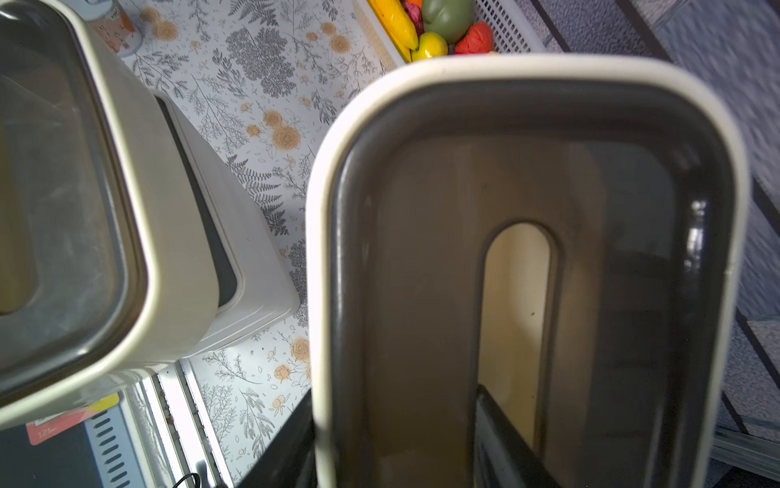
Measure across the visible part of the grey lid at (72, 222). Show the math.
Physical size: about 14.7 cm
Edge pixels: (72, 32), (72, 372)
Apparent size = 372 - 32 = 340 px
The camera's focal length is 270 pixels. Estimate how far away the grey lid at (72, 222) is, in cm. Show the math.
Distance = focal length * physical size / apparent size = 270 * 14.7 / 340 = 11.7 cm
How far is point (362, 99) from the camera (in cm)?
6.9
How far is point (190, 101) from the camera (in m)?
0.47
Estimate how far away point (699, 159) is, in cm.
7.1
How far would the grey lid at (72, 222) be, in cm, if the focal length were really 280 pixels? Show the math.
Distance = focal length * physical size / apparent size = 280 * 14.7 / 340 = 12.1 cm
